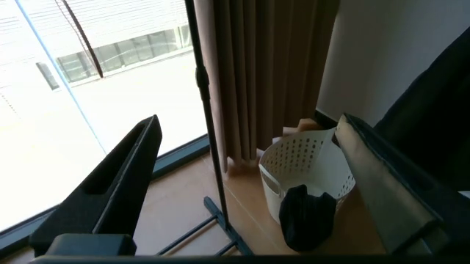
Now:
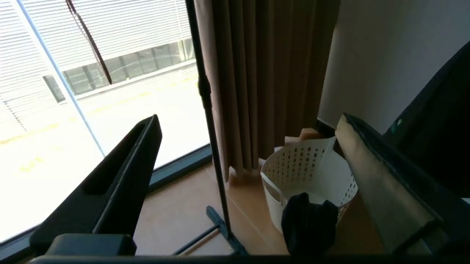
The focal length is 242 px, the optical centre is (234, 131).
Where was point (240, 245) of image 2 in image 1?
[238, 235]
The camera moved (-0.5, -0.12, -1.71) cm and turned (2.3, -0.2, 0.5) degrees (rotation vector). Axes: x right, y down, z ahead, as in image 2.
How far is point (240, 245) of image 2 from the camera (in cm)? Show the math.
In image 1: (238, 235)
Lens distortion: small
With the camera's turn undone = (238, 235) rotated by (-2.3, 0.2, -0.5) degrees = (240, 247)
Shift in y = 247 - 245 = 2 px, too small to triangulate
Estimated depth ≈ 126.0 cm
